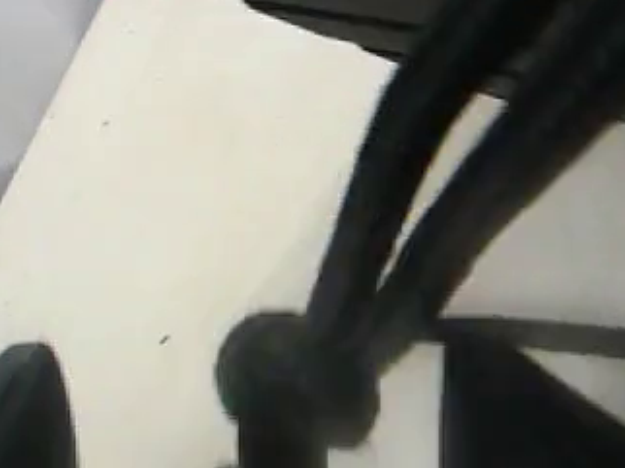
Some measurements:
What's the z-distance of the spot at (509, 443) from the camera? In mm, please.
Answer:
99 millimeters.
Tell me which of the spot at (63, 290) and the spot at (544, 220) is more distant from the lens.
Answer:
The spot at (63, 290).
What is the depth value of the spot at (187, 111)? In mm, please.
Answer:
357 millimeters.
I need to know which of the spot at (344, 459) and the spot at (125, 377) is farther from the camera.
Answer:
The spot at (125, 377).
